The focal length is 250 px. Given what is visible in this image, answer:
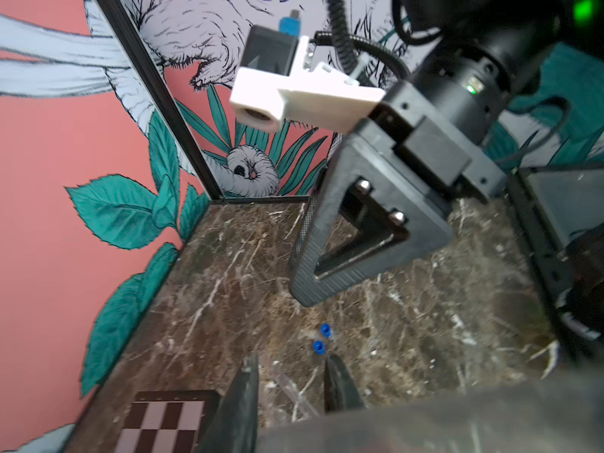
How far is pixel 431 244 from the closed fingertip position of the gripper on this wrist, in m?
0.082

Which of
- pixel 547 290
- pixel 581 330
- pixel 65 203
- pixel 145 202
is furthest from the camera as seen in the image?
pixel 145 202

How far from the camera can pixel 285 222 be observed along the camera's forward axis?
2.086 ft

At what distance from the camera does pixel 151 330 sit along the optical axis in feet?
1.686

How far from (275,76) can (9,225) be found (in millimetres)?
506

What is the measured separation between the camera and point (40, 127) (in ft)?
1.310

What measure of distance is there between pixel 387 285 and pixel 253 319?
0.839 feet

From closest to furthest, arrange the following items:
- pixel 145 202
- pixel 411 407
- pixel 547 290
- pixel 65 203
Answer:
pixel 411 407
pixel 547 290
pixel 65 203
pixel 145 202

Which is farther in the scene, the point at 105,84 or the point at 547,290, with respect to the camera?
the point at 105,84

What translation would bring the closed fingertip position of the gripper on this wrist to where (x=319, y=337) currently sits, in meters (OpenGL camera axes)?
(0.035, -0.128, -0.343)

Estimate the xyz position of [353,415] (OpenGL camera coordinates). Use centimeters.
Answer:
(1.3, -4.5, -6.6)

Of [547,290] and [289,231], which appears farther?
[289,231]

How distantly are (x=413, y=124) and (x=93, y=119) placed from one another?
616 mm

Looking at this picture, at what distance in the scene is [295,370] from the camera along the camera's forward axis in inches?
16.27

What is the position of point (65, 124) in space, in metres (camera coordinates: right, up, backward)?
(-0.439, 0.177, -0.433)

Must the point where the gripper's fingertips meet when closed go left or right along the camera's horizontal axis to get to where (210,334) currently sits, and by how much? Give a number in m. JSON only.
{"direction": "left", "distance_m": 0.170}

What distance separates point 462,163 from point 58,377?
65.4cm

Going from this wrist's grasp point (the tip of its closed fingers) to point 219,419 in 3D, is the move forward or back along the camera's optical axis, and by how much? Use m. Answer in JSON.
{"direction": "back", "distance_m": 0.033}

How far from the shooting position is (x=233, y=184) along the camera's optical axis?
801 mm

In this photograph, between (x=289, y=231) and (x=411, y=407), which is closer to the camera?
(x=411, y=407)

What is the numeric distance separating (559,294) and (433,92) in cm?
42.8

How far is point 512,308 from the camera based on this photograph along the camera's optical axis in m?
0.409

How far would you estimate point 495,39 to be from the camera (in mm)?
137

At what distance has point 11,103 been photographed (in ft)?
1.192

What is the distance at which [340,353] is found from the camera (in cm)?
41.7

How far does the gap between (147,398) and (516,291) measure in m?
0.607

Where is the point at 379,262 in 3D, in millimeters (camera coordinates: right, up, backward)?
(37, -16, -128)
